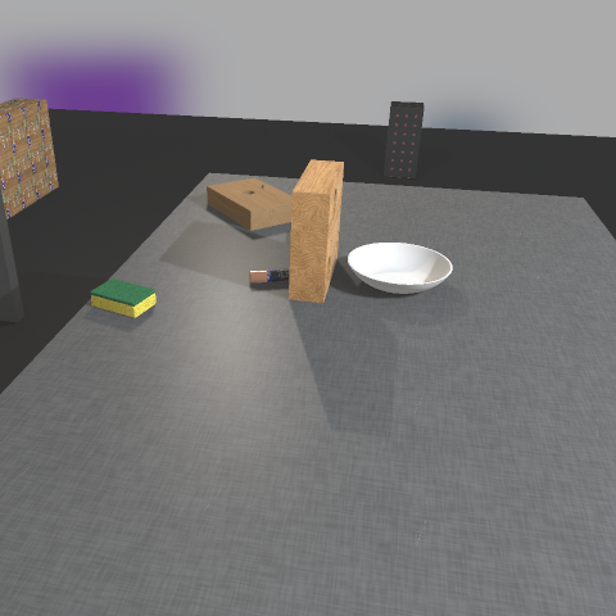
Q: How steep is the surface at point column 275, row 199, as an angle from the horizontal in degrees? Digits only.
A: 1
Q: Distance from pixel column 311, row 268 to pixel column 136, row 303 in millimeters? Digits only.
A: 279
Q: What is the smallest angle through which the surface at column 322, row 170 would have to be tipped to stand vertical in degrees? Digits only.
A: 90
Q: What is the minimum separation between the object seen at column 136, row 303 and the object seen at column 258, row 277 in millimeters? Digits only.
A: 168
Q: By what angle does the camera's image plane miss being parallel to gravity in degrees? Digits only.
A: 28
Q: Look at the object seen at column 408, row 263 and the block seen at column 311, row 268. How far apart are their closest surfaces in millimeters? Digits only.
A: 25
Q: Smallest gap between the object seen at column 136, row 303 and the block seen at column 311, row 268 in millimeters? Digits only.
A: 216
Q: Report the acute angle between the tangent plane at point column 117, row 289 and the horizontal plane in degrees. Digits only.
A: 0
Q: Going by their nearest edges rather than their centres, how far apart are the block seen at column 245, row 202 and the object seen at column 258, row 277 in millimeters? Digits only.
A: 232
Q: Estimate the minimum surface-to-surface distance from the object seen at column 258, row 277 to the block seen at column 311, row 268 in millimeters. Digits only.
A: 8
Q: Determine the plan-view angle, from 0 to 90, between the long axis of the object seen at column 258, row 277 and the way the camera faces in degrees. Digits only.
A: 76
